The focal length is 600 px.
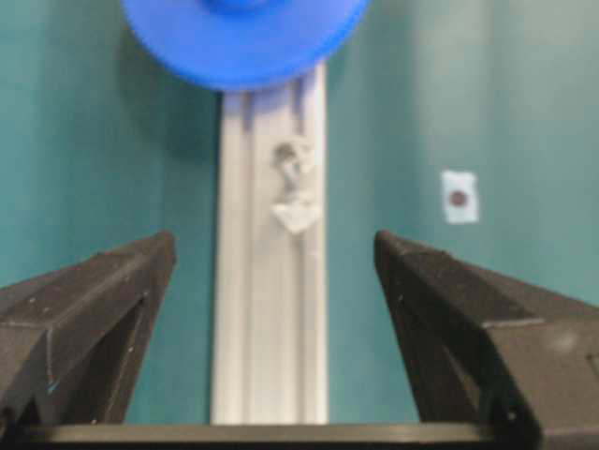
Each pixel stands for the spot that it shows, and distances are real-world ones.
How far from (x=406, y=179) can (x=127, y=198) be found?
181mm

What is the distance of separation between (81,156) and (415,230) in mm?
226

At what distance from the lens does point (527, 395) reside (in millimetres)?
87

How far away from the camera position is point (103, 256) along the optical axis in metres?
0.136

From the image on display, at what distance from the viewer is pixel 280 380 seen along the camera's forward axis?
0.331m

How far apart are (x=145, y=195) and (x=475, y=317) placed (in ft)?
1.046

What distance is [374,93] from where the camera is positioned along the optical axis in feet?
1.267

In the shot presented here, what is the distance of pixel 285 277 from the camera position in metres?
0.341

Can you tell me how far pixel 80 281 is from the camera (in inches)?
4.65

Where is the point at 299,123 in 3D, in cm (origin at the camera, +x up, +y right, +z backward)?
(5.9, 0.7, -36.2)

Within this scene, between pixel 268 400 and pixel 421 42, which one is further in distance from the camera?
pixel 421 42

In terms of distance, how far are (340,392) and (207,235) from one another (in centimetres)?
12.6

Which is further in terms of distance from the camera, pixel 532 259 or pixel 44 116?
pixel 44 116

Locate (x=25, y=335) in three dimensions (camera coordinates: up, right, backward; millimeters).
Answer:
(-18, -41, -93)

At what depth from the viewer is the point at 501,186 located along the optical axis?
363mm

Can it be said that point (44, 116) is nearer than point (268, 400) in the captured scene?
No

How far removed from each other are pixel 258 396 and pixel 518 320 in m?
0.253

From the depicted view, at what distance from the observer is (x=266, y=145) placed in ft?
1.177

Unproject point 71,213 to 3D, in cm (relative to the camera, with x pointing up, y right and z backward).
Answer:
(0.5, -14.3, -39.3)

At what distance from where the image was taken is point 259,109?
367 mm

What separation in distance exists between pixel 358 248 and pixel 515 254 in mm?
92
